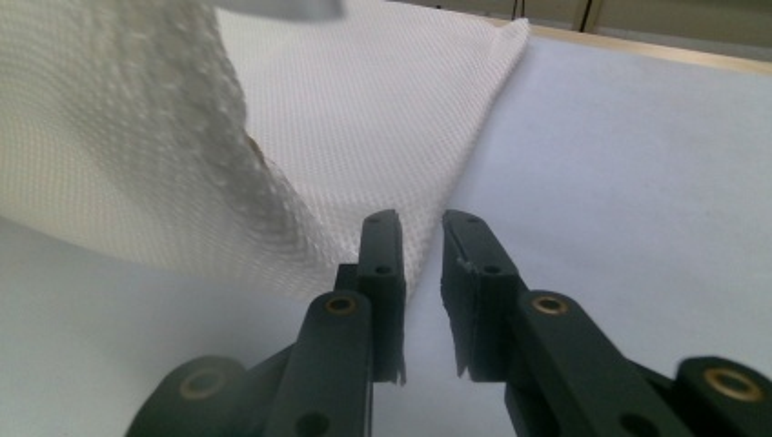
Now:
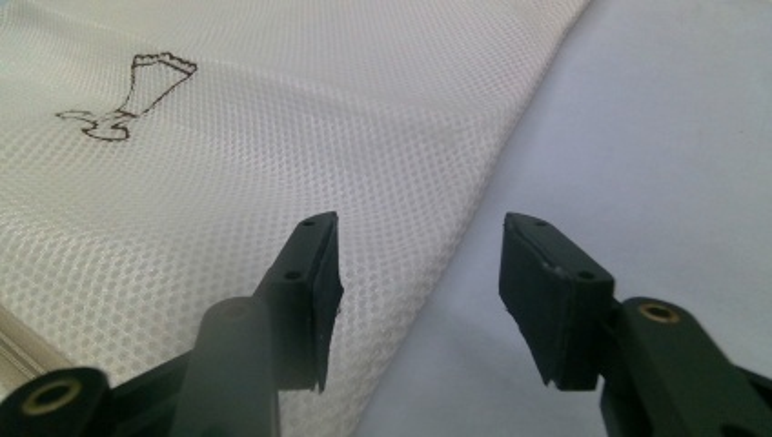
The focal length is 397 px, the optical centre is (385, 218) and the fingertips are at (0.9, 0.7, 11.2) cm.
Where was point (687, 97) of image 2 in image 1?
[598, 151]
